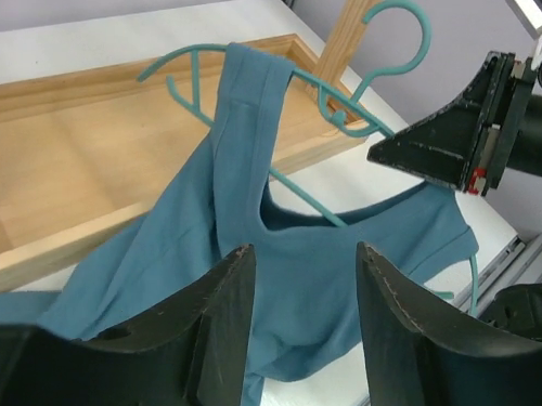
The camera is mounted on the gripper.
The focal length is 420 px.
Input: Which one is more distant from the lens: the spot at 202,74 or the spot at 339,371?
Output: spot at 202,74
Input: Is the spot at 460,2 nearer the camera than the spot at 438,257, or is it the reverse?
Output: spot at 438,257
Input: For this image, determine the depth of the spot at 491,57. (in cm)
Output: 27.5
Input: how far apart the spot at 460,2 and the spot at 376,156
(in cm)
Output: 50.6
Input: What is the depth value of the spot at 376,156? (in cm)
Output: 34.2
Input: Depth estimate for the spot at 497,237, please. (in cm)
Output: 68.9
Input: Measure how far the spot at 491,57 and the spot at 202,74 are from each other. (in cm)
Output: 50.7
